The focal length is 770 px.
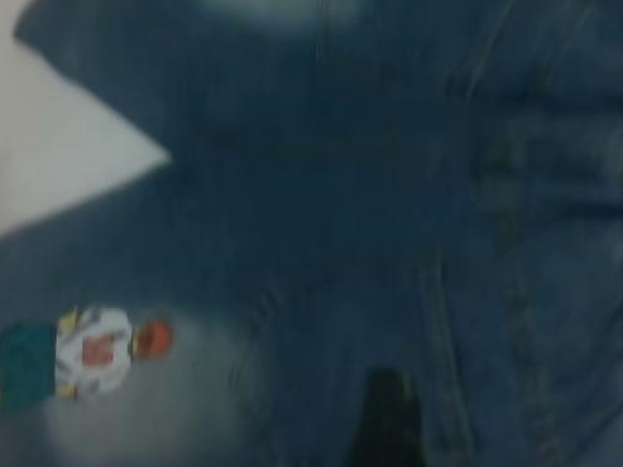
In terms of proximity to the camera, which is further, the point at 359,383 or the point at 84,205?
the point at 84,205

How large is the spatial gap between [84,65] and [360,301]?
0.307m

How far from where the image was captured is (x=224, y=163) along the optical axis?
50.3 centimetres

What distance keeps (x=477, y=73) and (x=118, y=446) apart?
317 mm

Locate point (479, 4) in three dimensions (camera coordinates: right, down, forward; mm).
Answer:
(109, -149, 497)

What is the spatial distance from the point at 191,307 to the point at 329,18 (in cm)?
21.9

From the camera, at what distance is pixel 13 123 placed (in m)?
0.621

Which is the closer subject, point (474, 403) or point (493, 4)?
point (474, 403)

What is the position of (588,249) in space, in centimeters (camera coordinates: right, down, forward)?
(14.6, 0.8, 40.7)

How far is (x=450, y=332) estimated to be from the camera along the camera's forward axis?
0.419 metres

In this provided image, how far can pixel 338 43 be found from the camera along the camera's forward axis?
20.24 inches

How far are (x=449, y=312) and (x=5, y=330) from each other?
0.311 metres

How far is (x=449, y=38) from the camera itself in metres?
0.488

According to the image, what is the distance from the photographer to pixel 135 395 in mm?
485

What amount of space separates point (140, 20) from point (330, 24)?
0.157 m

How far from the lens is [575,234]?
41.2cm

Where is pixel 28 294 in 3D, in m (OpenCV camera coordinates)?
(-0.197, 0.043, 0.541)

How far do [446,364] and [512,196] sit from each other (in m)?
0.101

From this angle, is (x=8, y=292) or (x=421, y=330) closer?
(x=421, y=330)

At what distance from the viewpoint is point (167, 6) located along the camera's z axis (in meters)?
0.585

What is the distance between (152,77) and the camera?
1.843 ft
